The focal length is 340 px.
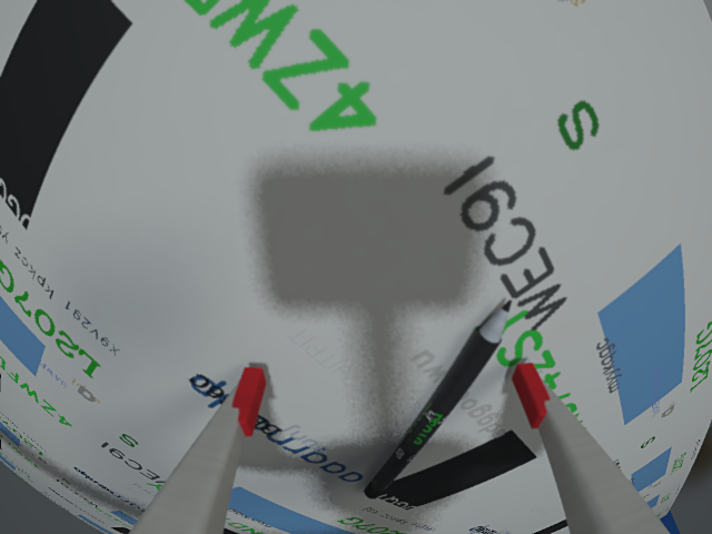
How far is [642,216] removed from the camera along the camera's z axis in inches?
3.16

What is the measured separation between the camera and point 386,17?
0.197ft

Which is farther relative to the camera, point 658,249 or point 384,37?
point 658,249

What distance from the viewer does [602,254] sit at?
0.087 metres

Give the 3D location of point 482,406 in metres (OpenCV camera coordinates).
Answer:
(0.049, 0.055, 0.119)

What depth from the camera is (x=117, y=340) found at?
4.16 inches

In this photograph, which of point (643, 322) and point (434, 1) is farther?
point (643, 322)

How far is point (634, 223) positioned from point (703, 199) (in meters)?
0.041

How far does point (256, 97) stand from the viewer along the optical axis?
6.9cm

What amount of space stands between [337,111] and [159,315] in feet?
0.276

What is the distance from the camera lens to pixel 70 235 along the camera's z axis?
85 millimetres

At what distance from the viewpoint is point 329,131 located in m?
0.073

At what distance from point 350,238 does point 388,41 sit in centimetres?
4.9

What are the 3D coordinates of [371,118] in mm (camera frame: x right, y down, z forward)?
(3, -33, 71)

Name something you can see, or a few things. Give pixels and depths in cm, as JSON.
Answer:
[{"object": "pen", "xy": [443, 401], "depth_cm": 10.6}]

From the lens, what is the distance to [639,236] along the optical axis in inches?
3.29

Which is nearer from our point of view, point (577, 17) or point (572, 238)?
point (577, 17)

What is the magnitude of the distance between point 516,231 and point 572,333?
0.050 m
